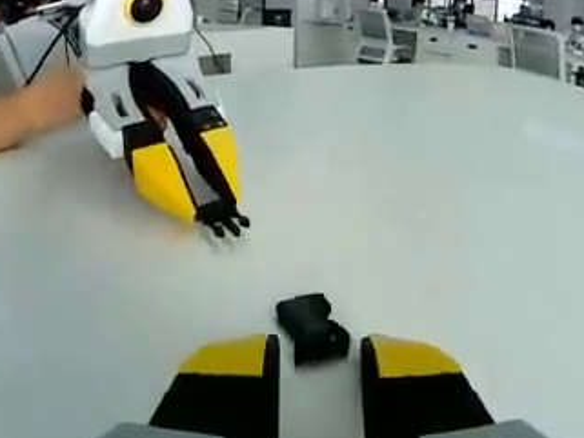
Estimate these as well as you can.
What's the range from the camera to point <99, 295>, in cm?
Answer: 16.0 centimetres.
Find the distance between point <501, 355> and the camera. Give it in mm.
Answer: 126 millimetres.
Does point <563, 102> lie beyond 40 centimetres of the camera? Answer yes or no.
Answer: Yes.
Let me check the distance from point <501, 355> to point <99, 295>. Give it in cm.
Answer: 17.3 centimetres.
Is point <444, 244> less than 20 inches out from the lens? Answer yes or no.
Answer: Yes.
